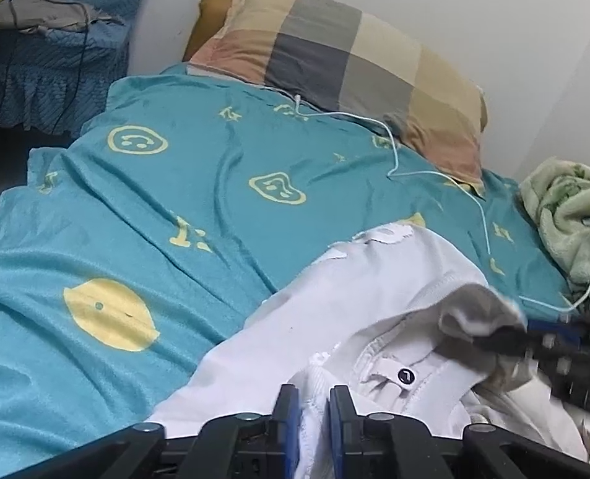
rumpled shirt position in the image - [376, 288]
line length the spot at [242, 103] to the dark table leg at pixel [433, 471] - not in view
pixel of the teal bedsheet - [136, 225]
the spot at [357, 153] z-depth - 0.777 m
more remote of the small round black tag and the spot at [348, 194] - the spot at [348, 194]
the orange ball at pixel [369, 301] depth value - not in this picture
